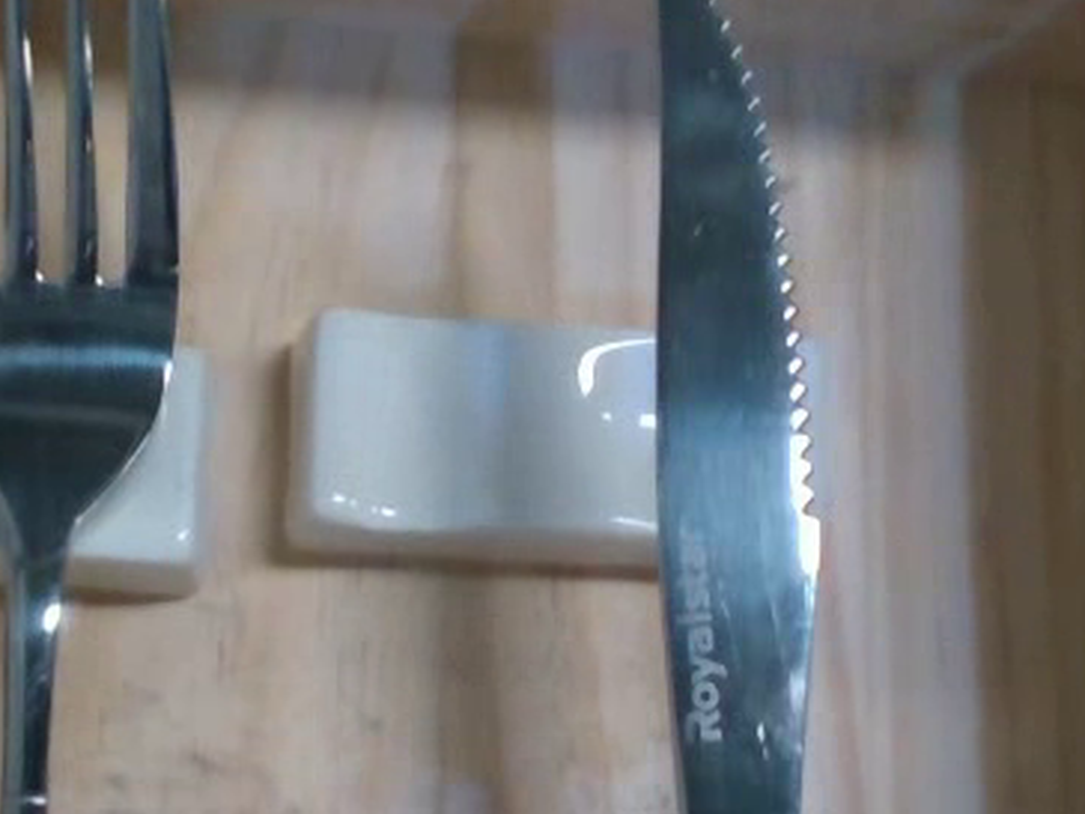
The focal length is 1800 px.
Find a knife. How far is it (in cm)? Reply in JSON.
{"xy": [737, 475], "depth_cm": 18.0}
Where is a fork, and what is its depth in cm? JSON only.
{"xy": [46, 371], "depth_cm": 23.7}
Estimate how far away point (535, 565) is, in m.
0.265
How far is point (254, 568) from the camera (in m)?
0.260
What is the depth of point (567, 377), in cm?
25.7
